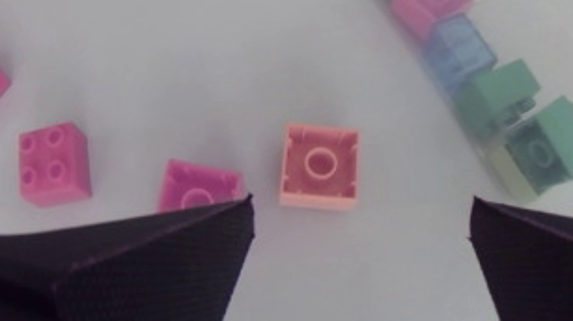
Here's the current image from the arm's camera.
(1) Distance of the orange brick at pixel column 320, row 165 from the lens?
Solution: I'd estimate 0.178 meters.
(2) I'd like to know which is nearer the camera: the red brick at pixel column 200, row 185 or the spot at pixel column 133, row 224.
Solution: the spot at pixel column 133, row 224
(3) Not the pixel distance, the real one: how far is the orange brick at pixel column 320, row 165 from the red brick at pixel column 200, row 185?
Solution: Best guess: 0.051 meters.
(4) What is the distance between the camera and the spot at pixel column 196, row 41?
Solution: The depth is 0.216 meters.
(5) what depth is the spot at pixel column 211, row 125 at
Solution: It's about 0.201 meters away.
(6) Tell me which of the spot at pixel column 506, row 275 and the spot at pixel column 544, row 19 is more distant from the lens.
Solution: The spot at pixel column 544, row 19 is deeper.
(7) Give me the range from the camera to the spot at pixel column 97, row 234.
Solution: Approximately 0.066 meters.
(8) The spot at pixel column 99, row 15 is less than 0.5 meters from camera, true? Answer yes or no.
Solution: Yes.
